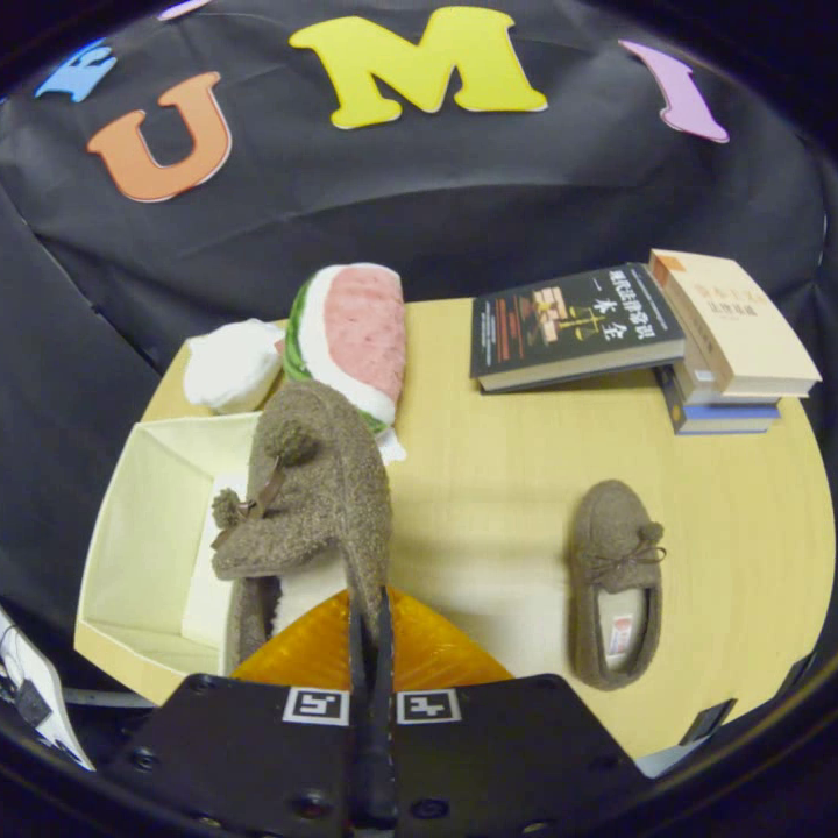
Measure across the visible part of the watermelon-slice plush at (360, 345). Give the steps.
Physical size ≈ 14.4 cm
Opposite edges: (288, 334), (404, 353)
Size in pixels = √((404 − 288)² + (353 − 334)²) = 118 px
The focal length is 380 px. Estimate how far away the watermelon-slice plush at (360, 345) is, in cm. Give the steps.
Depth = focal length × physical size / size in pixels = 380 × 14.4 / 118 = 46.4 cm
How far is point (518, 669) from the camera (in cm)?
26.5
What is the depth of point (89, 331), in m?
0.761
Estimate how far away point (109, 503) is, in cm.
32.1
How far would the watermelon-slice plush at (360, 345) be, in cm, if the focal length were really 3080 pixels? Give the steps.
Depth = focal length × physical size / size in pixels = 3080 × 14.4 / 118 = 375.9 cm
